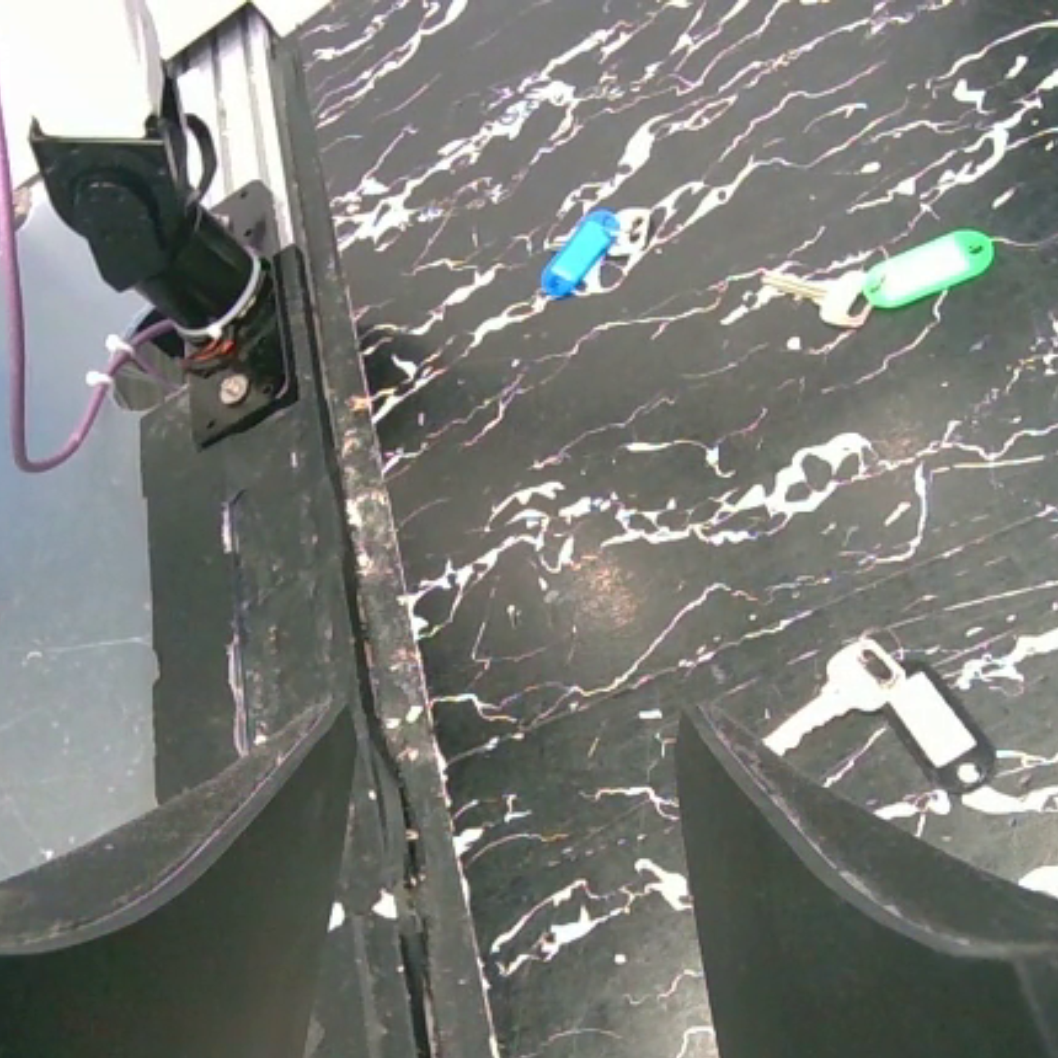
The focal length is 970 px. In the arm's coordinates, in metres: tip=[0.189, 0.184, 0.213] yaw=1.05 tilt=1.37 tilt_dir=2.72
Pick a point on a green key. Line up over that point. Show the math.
Green key: at (950, 259)
Going straight down, the gripper lands at: (792, 922)
Gap right in the picture ~ 0.094 m
Gap up in the picture ~ 0.237 m
Picture right, in the arm's axes = (cos(yaw), sin(yaw)) = (cos(1.05), sin(1.05)) = (0.498, 0.867)
Picture up, in the arm's axes = (-sin(yaw), cos(yaw)) = (-0.867, 0.498)
Move = gap right * picture right + gap up * picture up = 0.094 * (0.498, 0.867) + 0.237 * (-0.867, 0.498) = (-0.159, 0.200) m
Goal = tip + move = (0.189, 0.184) + (-0.159, 0.200) = (0.030, 0.384) m
Length of the move = sqrt((-0.159)**2 + 0.200**2) = 0.256 m
Lined up before moving (within 0.02 m)? 0.256 >= 0.02, so no
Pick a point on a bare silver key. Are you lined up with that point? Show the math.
Bare silver key: at (842, 301)
Going straight down, the gripper lands at: (792, 922)
Gap right in the picture ~ 0.052 m
Gap up in the picture ~ 0.236 m
Picture right, in the arm's axes = (cos(yaw), sin(yaw)) = (cos(1.05), sin(1.05)) = (0.498, 0.867)
Picture up, in the arm's axes = (-sin(yaw), cos(yaw)) = (-0.867, 0.498)
Move = gap right * picture right + gap up * picture up = 0.052 * (0.498, 0.867) + 0.236 * (-0.867, 0.498) = (-0.179, 0.163) m
Goal = tip + move = (0.189, 0.184) + (-0.179, 0.163) = (0.010, 0.347) m
Length of the move = sqrt((-0.179)**2 + 0.163**2) = 0.242 m
Lined up (within 0.02 m)? 0.242 >= 0.02, so no
